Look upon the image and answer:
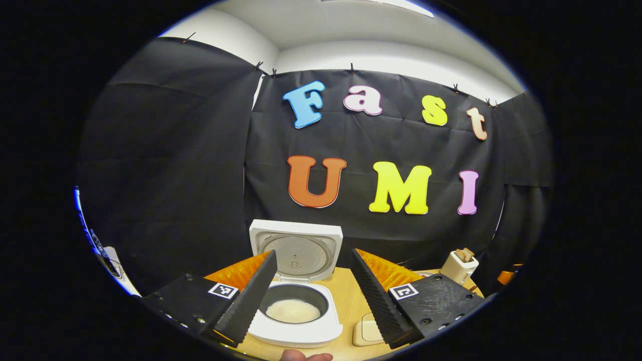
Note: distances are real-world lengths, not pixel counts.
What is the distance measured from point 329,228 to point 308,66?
1206mm

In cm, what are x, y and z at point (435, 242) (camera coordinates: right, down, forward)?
(63.2, 37.8, 64.5)

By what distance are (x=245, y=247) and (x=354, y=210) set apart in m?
0.68

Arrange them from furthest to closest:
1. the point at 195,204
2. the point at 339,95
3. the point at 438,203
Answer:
the point at 339,95
the point at 438,203
the point at 195,204

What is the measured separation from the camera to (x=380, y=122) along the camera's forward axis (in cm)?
76.5

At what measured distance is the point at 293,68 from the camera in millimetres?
904

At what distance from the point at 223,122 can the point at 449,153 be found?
125.1 cm

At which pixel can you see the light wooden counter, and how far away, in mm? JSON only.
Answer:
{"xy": [351, 301], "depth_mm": 421}

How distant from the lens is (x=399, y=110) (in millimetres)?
752

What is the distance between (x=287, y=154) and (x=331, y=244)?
634 mm

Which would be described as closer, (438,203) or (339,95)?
(438,203)

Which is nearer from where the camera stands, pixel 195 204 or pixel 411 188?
pixel 195 204

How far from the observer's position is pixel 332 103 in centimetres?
82.1

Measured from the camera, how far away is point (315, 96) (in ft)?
2.72

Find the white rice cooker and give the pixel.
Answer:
[296, 321]

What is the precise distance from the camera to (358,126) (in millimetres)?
790

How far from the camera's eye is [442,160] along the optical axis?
0.68 metres

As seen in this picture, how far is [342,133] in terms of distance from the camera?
79.9 centimetres

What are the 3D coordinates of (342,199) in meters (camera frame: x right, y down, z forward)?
(0.116, 0.099, 0.792)
